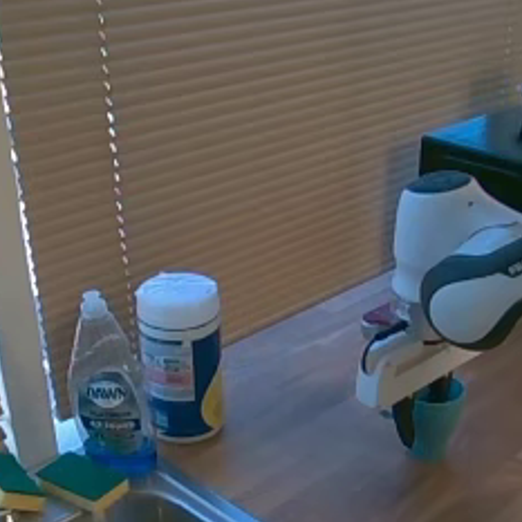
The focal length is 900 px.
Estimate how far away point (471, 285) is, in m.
0.85
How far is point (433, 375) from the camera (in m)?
1.07
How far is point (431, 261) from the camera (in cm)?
95.7
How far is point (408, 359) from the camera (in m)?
1.03
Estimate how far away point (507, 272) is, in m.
0.82
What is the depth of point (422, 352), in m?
1.04
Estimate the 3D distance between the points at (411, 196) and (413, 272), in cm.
8.3
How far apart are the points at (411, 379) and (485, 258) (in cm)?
23.9
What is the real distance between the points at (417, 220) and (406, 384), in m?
0.20
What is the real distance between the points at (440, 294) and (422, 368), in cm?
19.8
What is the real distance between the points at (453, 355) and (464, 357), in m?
0.02
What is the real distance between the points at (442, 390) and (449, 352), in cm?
6.4
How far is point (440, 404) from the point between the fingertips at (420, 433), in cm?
4.7
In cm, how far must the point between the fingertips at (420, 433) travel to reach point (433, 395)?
5.2
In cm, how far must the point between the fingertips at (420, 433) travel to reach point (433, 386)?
6.4
